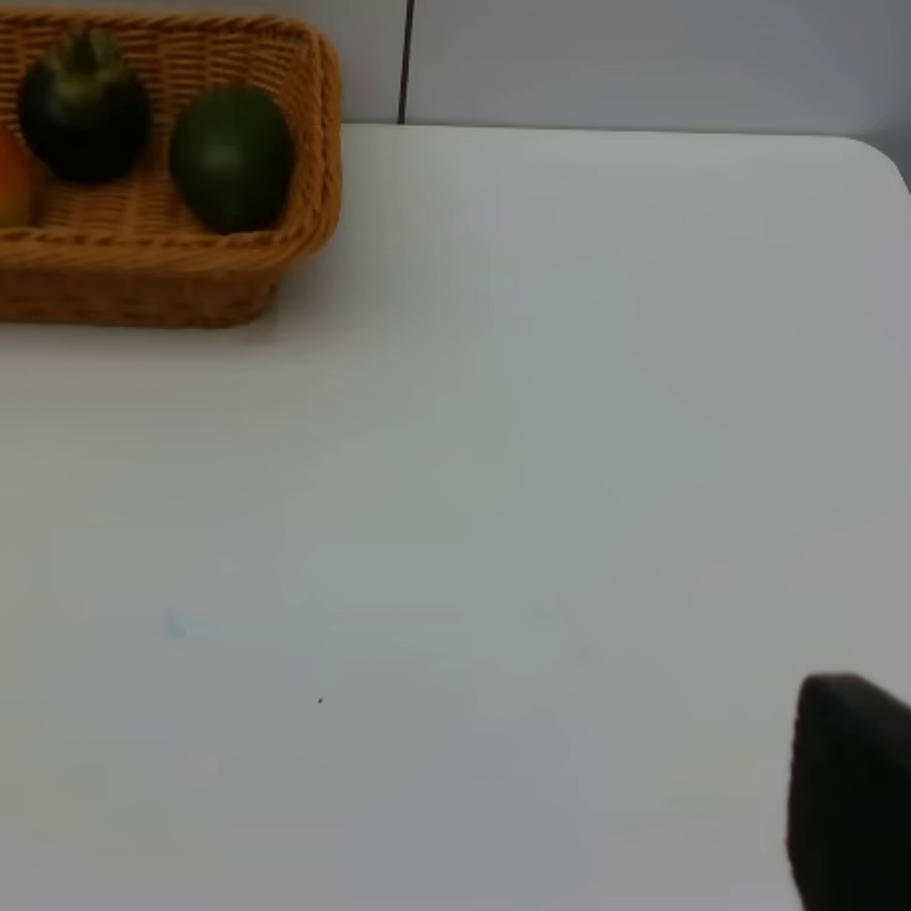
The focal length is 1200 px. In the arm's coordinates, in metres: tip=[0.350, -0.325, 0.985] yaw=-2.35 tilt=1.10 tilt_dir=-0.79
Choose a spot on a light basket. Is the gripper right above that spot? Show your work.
Light basket: pixel (24, 284)
Spot straight below the gripper: below the image
Gap right in the image ~ -0.137 m
Gap up in the image ~ 0.335 m
Image right, in the arm's axes = (cos(yaw), sin(yaw)) = (cos(-2.35), sin(-2.35)) = (-0.703, -0.711)
Image up, in the arm's axes = (-sin(yaw), cos(yaw)) = (0.711, -0.703)
Move = gap right * image right + gap up * image up = -0.137 * (-0.703, -0.711) + 0.335 * (0.711, -0.703) = (0.334, -0.138) m
Goal = tip + move = (0.350, -0.325) + (0.334, -0.138) = (0.684, -0.463) m
Length of the move = sqrt(0.334**2 + (-0.138)**2) = 0.361 m
Lined up (within 0.02 m)? 0.361 >= 0.02, so no
